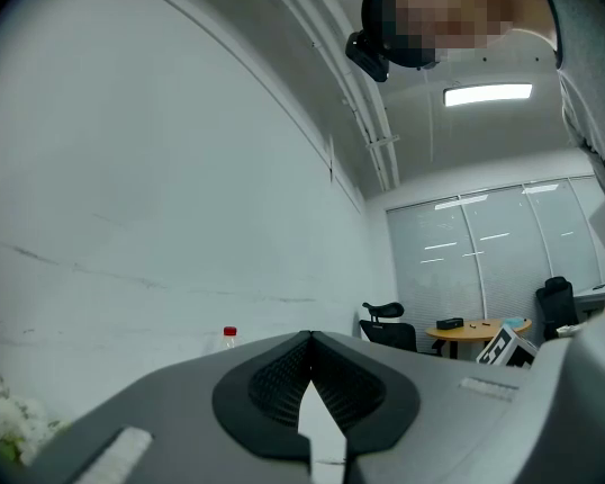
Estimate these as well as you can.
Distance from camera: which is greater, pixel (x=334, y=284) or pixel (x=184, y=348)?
pixel (x=334, y=284)
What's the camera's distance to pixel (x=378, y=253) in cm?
216.6
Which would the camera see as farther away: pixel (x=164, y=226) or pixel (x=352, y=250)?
pixel (x=352, y=250)
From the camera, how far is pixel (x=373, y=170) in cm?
259.5
